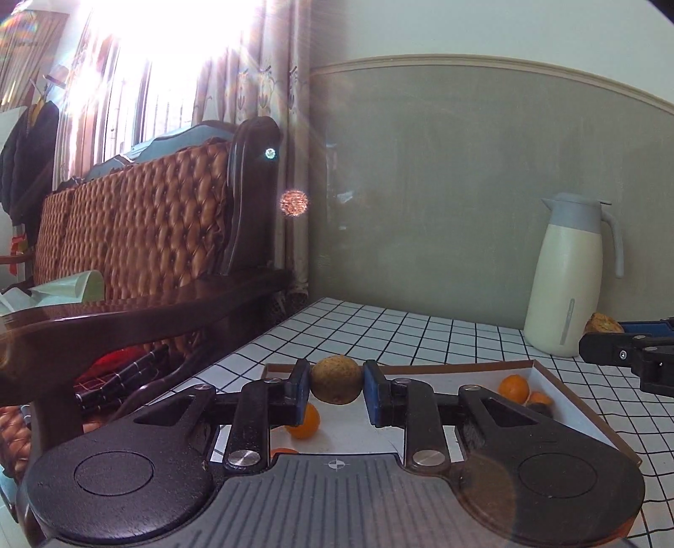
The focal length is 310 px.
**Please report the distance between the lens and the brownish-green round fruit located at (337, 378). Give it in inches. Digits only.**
5.4

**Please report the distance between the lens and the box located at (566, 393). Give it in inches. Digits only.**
10.7

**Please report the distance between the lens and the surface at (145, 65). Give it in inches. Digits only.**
38.6

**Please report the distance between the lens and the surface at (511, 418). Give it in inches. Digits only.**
3.0

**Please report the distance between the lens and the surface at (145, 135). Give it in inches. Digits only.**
42.8

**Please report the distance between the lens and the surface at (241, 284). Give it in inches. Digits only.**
21.0

